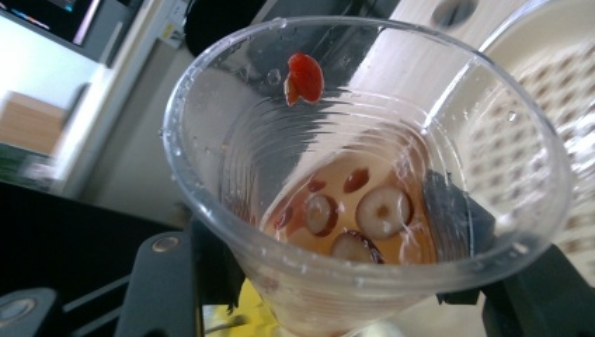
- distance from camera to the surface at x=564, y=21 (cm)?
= 15.9
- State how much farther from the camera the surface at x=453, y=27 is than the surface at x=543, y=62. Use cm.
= 17.2
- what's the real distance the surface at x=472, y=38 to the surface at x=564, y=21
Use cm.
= 17.7
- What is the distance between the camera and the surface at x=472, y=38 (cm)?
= 32.0
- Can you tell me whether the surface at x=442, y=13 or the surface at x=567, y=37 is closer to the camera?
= surface at x=567, y=37
